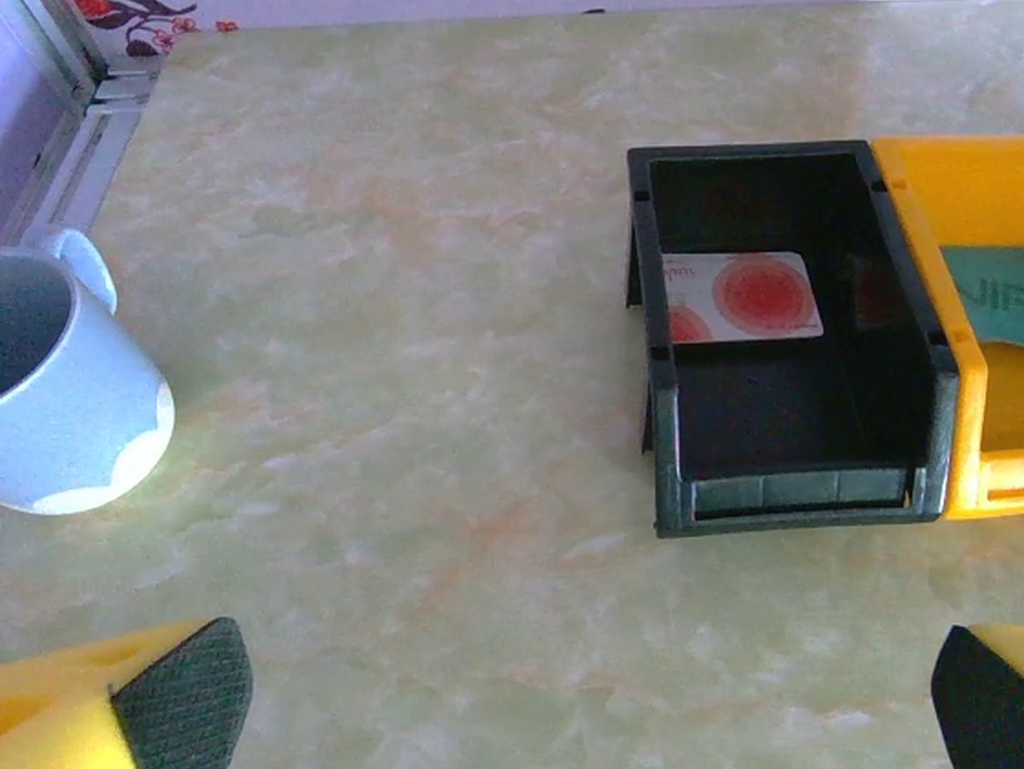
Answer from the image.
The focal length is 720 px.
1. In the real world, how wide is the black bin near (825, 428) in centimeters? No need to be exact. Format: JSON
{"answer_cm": 12}
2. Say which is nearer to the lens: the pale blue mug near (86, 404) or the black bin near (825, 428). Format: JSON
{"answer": "pale blue mug"}
